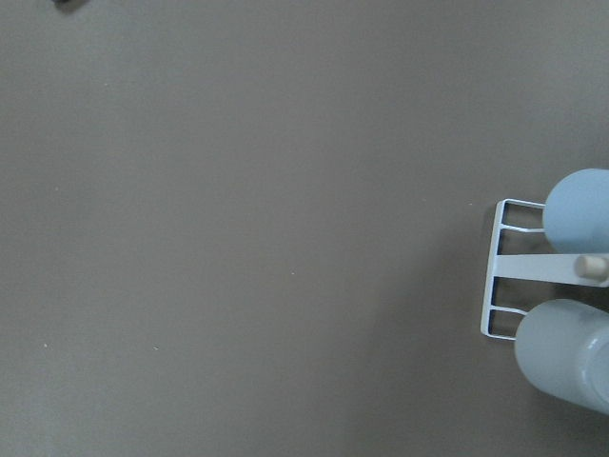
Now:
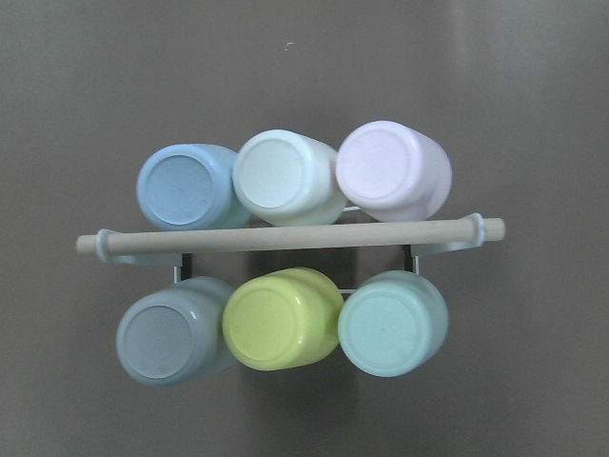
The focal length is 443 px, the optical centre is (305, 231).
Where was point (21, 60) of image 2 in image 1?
[361, 39]
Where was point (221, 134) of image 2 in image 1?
[552, 151]
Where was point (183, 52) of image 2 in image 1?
[525, 62]
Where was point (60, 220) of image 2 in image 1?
[381, 206]
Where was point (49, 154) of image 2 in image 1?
[379, 139]
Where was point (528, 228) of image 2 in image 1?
out of view
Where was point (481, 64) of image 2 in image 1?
out of view
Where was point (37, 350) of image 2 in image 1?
[343, 329]
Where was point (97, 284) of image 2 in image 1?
[409, 276]
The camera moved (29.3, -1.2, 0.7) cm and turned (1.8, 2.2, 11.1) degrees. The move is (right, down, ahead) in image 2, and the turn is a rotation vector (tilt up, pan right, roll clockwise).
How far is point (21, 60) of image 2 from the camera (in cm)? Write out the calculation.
Match in image 1: (361, 39)
Lens distortion: small
With the camera's turn undone = (361, 39) rotated by (-1.8, -2.2, -11.1) degrees = (307, 50)
Shift in x = 307 - 21 = 286 px
Pixels from centre = 307 - 305 = 2 px
Depth = (focal length * move right - pixels from centre * move ahead) / shift = (443 * 29.3 - 2 * 0.7) / 286 = (12979.9 - 1.4) / 286 = 12978.5 / 286 = 45.4 cm
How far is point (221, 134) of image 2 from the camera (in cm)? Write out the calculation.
Match in image 1: (552, 151)
Lens distortion: small
With the camera's turn undone = (552, 151) rotated by (-1.8, -2.2, -11.1) degrees = (511, 123)
Shift in x = 511 - 221 = 290 px
Pixels from centre = 511 - 305 = 206 px
Depth = (focal length * move right - pixels from centre * move ahead) / shift = (443 * 29.3 - 206 * 0.7) / 290 = (12979.9 - 144.2) / 290 = 12835.7 / 290 = 44.3 cm
